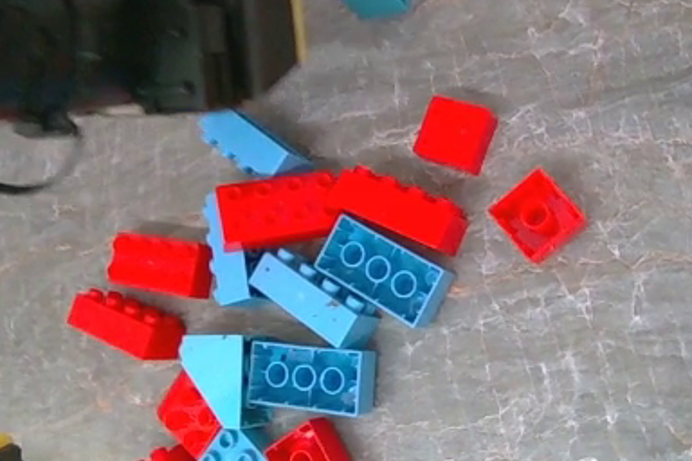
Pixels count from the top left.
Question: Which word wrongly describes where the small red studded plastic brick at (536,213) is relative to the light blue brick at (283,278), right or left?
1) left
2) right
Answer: 1

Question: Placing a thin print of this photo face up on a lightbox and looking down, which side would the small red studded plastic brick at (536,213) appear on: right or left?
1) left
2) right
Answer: 2

